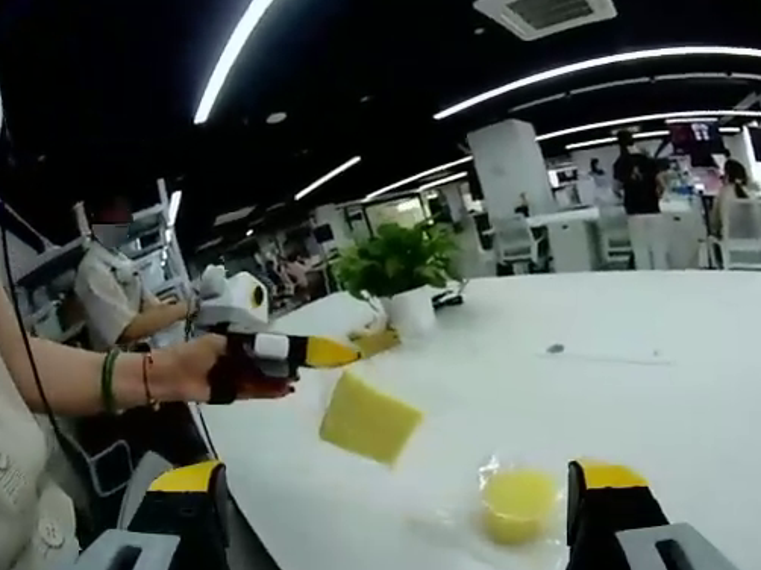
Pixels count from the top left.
Input: Set the gripper width for the yellow silicone block at (372, 417): how wide is it?
Output: 8.2 cm
Input: Estimate the real-world distance between the yellow silicone block at (372, 417) and the round yellow sample at (519, 504).
Output: 17.1 cm
